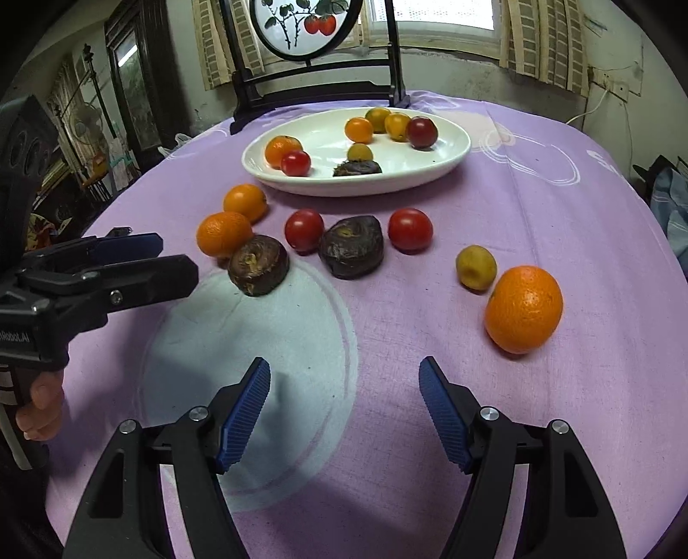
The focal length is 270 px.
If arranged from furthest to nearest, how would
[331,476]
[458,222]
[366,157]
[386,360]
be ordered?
[366,157] → [458,222] → [386,360] → [331,476]

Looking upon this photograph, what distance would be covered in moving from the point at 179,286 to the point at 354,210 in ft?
0.513

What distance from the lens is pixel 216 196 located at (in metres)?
0.272

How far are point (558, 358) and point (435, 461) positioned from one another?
0.092 metres

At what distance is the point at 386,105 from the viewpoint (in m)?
0.420

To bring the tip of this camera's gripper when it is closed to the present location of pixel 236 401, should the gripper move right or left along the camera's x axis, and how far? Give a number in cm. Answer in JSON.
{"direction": "left", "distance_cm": 3.9}

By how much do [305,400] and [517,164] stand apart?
1.056ft

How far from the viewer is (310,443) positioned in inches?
4.39

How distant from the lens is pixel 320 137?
324mm

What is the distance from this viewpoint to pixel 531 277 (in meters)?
0.105

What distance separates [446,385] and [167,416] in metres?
0.154

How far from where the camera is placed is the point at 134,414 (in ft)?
0.399

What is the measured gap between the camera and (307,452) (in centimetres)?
10.9

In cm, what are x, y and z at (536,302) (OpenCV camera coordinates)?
(8.7, 0.4, 9.8)

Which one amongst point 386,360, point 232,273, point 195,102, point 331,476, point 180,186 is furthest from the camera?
point 195,102

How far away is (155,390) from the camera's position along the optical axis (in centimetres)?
13.3

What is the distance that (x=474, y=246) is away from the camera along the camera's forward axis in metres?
0.147

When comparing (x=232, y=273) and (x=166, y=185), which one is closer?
(x=232, y=273)

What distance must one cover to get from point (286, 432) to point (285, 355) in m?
0.043

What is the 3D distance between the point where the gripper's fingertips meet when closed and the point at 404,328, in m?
0.038

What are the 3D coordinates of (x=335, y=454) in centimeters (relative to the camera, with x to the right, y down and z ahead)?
(-0.4, 7.5, 10.7)

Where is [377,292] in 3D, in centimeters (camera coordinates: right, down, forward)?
(1.9, -0.1, 16.1)

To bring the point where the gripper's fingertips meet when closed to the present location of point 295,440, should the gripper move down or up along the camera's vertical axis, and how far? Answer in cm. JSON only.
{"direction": "down", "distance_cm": 3.5}

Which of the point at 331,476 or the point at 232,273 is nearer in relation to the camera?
the point at 331,476

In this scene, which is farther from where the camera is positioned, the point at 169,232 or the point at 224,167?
the point at 224,167

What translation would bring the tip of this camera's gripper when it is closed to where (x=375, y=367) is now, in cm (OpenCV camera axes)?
(1.4, 0.2, 0.3)

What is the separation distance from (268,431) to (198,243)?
0.144 meters
